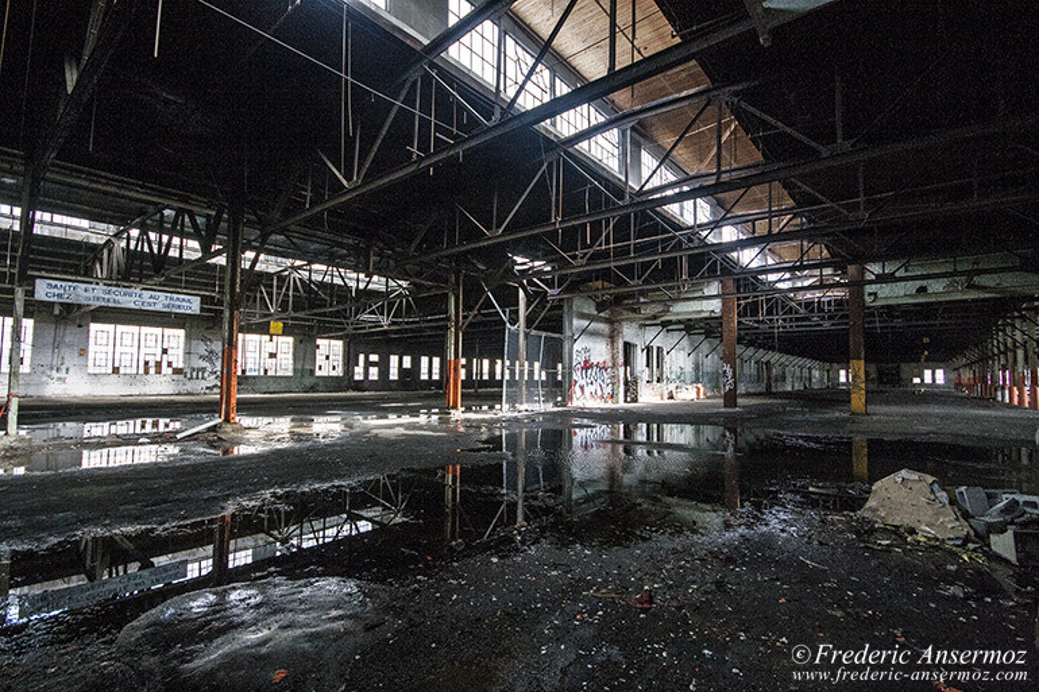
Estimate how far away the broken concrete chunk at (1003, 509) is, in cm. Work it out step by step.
Edge pixels: (988, 517), (1020, 501)
Actual span ~ 35.3 cm
Span in the image = sqrt((1020 - 988)**2 + (517 - 501)**2) = 36 px
Focal length ~ 430 px
Distance from the camera = focal length * actual span / span in the image = 430 * 35.3 / 36 = 421.6 cm
